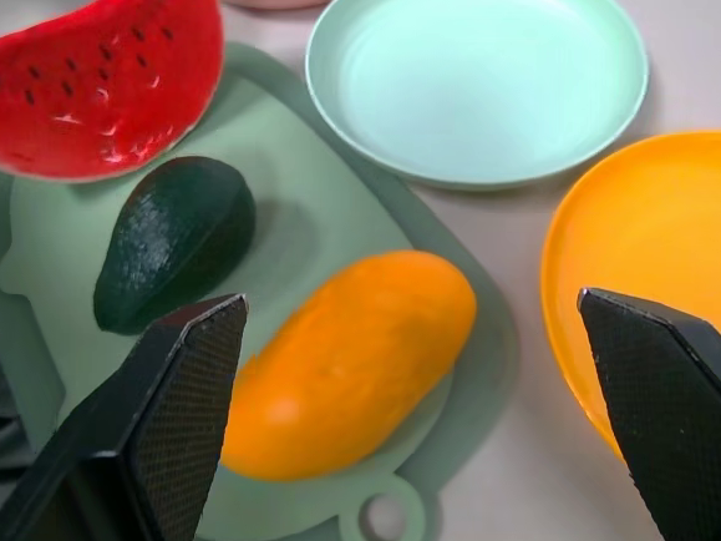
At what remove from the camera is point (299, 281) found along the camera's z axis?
0.240 metres

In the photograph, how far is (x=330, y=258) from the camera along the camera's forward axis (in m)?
0.244

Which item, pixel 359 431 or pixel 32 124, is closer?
pixel 359 431

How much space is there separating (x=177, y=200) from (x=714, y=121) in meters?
0.288

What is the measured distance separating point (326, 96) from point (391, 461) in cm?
20.2

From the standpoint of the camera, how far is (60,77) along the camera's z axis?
234 mm

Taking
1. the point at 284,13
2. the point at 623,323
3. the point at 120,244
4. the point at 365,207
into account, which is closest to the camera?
the point at 623,323

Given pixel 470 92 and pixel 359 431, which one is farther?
pixel 470 92

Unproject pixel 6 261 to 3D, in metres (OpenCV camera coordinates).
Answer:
(-0.184, -0.005, 0.256)

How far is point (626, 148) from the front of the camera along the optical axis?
0.244 meters

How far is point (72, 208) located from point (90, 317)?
2.73 inches

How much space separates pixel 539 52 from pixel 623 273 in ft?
0.510

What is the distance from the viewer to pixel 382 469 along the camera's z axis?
0.197m

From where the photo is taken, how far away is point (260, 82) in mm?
307

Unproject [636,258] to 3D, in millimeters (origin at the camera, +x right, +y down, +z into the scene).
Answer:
(131, -6, 230)

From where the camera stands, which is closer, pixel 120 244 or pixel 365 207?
pixel 120 244

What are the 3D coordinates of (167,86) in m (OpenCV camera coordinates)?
(-0.102, -0.098, 0.262)

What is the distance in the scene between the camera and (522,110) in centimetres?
28.0

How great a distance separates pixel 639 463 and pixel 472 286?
15.3 cm

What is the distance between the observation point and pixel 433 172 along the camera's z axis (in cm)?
25.6

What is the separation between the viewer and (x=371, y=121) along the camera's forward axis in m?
0.282

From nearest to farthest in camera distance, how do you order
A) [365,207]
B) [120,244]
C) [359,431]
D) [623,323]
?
[623,323], [359,431], [120,244], [365,207]

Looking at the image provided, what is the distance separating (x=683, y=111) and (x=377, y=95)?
17.5 centimetres
